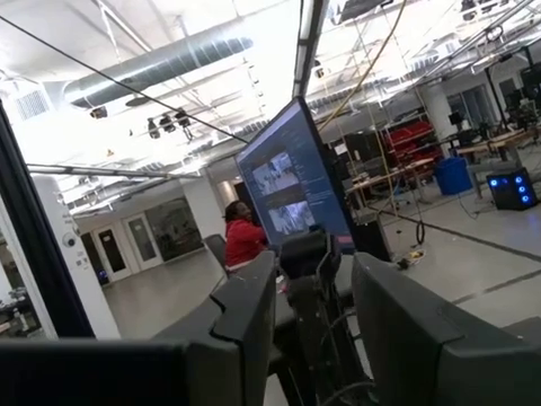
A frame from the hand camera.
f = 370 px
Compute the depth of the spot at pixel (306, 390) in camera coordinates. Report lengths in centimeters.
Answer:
104.3 cm
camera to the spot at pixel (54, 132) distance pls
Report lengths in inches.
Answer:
152.4 in
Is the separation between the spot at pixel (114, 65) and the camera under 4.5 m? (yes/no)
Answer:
yes
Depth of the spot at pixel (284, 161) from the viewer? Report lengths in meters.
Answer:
1.077 m
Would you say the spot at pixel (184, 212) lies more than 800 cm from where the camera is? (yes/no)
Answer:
no
